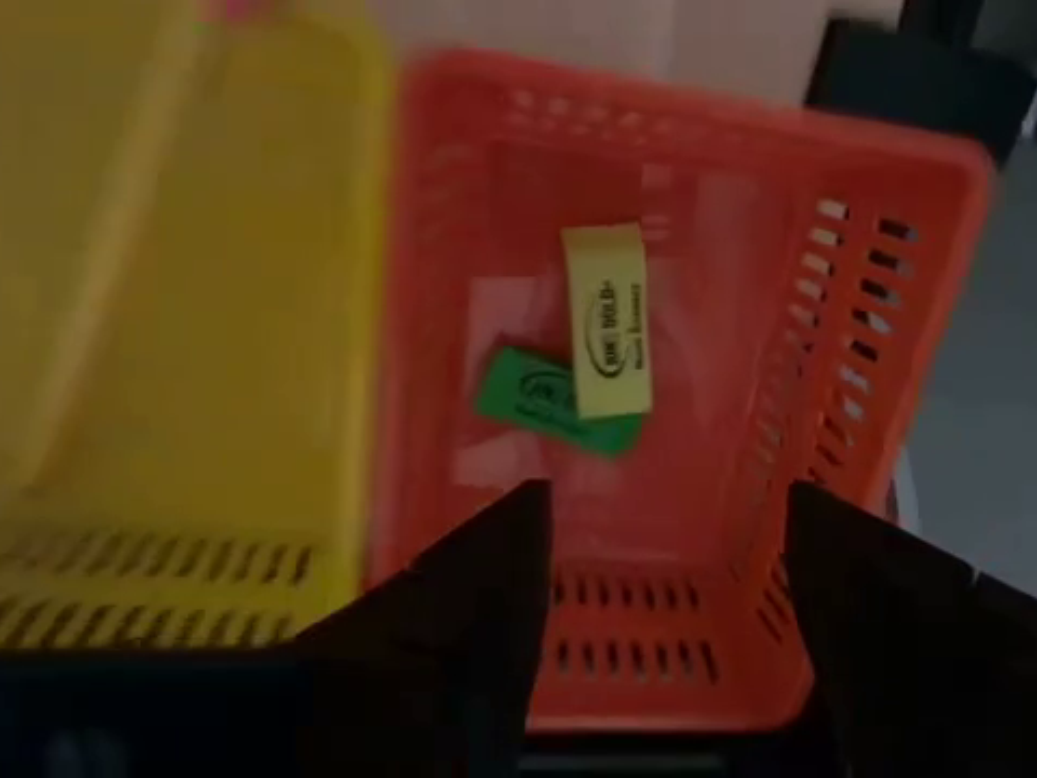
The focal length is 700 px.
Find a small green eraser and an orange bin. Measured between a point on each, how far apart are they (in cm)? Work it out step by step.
Small green eraser: at (528, 398), depth ≈ 19.7 cm
Orange bin: at (811, 212), depth ≈ 18.7 cm
Difference in the image plane ≈ 9.2 cm
Depth difference = 19.7 - 18.7 = 1.0 cm
Distance = √(difference in the image plane² + depth difference²) = √(9.2² + 1.0²) = 9.3 cm
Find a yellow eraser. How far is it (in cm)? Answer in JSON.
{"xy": [603, 249], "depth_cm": 17.1}
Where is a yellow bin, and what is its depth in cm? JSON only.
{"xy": [154, 132], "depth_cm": 16.2}
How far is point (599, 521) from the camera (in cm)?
22.5
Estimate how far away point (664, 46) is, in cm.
17.7
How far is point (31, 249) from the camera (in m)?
0.168
